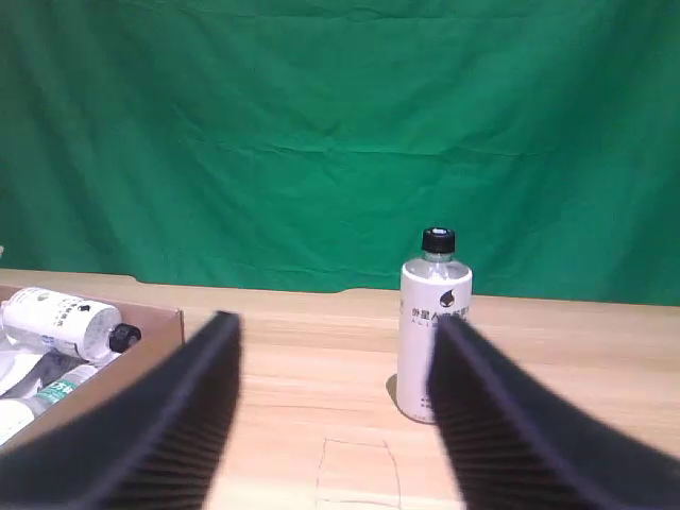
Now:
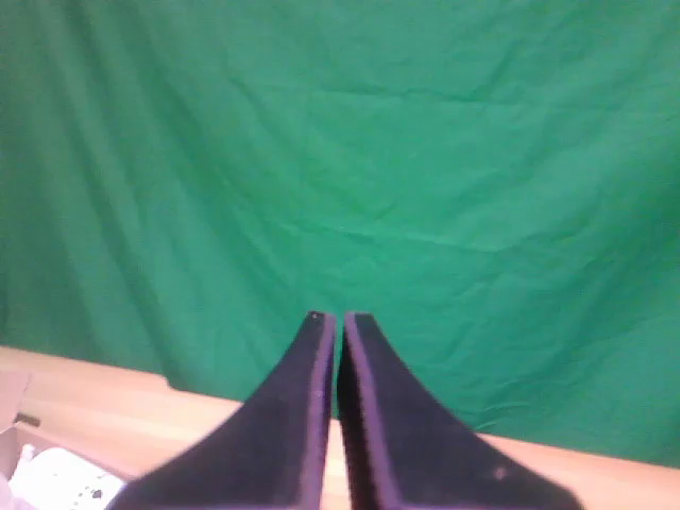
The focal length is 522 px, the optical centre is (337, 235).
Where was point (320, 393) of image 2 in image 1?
on the gripper
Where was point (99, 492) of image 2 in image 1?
[87, 307]
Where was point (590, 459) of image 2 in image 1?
[529, 300]
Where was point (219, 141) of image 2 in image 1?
[172, 70]
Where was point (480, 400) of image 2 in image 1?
hidden
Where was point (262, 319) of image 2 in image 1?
[223, 247]
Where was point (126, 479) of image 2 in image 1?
[112, 305]
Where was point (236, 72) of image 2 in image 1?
out of view
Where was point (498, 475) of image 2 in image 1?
on the gripper
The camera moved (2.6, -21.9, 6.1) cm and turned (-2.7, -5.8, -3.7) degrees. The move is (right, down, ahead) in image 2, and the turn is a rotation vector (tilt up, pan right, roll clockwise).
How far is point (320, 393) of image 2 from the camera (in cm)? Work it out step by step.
Same point in image 1: it moves with the camera, so can't triangulate
Depth ≈ 8.6 cm
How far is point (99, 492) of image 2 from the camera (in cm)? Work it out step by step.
Same point in image 1: (87, 307)
Lens distortion: small
With the camera's turn undone = (87, 307) rotated by (2.7, 5.8, 3.7) degrees = (147, 266)
Shift in y = 266 - 492 = -226 px
Pixels from centre = 266 - 235 = 31 px
Depth = (focal length × move down - pixels from centre × move ahead) / shift = (522 × (-21.9) - 31 × 6.1) / (-226) = (-11431.8 - 189.1) / (-226) = -11620.9 / (-226) = 51.4 cm
